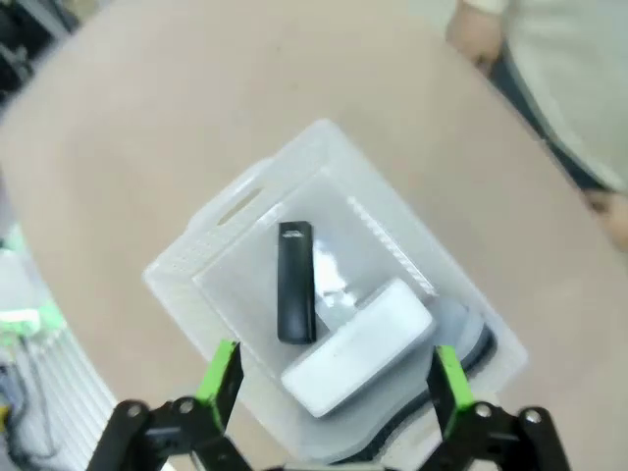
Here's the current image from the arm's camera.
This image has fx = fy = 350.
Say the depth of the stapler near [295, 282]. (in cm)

About 31.3 cm

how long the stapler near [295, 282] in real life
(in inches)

About 4.5 in

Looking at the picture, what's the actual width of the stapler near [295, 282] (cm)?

About 3.4 cm

